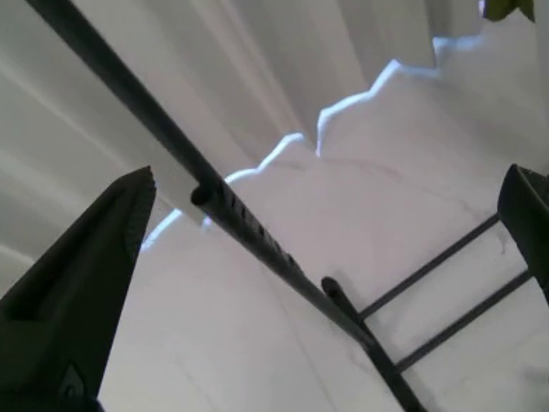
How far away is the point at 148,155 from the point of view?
3.897 ft

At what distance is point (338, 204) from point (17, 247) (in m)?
0.850

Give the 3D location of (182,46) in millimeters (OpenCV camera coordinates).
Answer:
(-211, -366, 1040)

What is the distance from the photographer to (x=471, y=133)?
3.945 feet

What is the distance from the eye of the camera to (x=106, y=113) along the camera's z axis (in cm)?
106.2

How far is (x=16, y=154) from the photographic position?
1.052 m

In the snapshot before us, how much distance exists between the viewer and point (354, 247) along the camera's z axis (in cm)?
117.6

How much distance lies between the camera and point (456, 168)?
3.851 ft

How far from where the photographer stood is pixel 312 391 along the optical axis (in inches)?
41.16

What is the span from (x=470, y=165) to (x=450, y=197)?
106mm

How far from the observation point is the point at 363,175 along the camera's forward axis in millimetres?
1269

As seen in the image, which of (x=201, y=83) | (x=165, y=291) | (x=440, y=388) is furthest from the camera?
(x=165, y=291)

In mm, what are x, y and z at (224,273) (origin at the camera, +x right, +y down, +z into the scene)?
(-139, 188, 1288)

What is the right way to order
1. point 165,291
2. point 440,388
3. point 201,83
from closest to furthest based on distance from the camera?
point 440,388 → point 201,83 → point 165,291

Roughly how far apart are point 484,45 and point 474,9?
127 millimetres

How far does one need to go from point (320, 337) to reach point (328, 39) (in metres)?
0.771

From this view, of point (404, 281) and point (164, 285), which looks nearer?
point (404, 281)

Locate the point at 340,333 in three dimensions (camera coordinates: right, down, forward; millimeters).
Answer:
(157, 303, 1085)

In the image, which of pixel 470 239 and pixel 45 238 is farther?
pixel 45 238

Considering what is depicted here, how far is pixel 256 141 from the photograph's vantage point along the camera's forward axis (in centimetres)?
136.6

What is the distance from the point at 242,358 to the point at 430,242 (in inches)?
21.60

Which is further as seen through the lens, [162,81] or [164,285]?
[164,285]

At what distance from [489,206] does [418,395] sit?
473 mm
